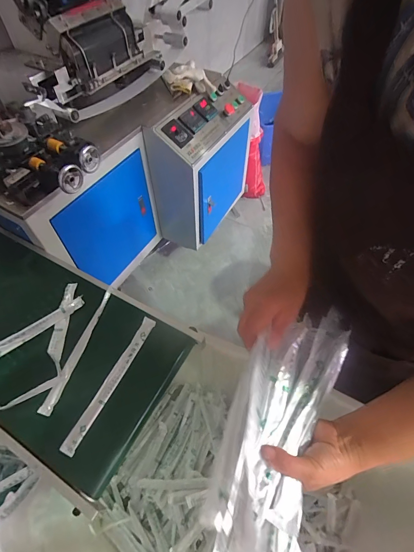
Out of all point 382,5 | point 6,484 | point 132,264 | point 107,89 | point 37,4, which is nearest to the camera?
point 382,5

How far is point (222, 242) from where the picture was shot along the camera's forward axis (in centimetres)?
143.1

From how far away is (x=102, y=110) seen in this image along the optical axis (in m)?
0.926

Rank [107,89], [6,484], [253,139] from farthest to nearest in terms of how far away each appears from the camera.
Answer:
[253,139] > [107,89] > [6,484]

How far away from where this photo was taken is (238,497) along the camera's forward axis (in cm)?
24.6

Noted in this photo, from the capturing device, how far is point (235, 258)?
1.366m

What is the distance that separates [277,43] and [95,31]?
6.595 feet

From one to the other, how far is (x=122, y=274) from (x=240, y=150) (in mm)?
666

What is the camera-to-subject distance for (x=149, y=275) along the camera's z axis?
1280mm

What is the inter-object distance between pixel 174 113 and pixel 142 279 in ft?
2.086

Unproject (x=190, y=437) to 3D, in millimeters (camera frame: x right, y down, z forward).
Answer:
(-46, 456, 842)

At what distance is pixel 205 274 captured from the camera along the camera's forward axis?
1.328 m

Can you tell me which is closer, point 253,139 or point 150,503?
point 150,503

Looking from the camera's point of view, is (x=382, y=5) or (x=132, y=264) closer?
(x=382, y=5)

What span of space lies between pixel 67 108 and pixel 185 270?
73.3cm

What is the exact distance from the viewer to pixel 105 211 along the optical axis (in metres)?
0.942

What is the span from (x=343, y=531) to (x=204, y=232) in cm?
99.6

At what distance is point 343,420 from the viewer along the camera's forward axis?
13.69 inches

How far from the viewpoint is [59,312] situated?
0.638 meters

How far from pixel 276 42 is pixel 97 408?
2.809m

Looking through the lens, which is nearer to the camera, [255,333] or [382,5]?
[382,5]

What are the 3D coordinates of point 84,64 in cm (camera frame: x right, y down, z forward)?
(-34.0, -58.7, 83.2)

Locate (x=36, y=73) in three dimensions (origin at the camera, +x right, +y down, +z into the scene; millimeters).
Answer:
(-447, -533, 785)
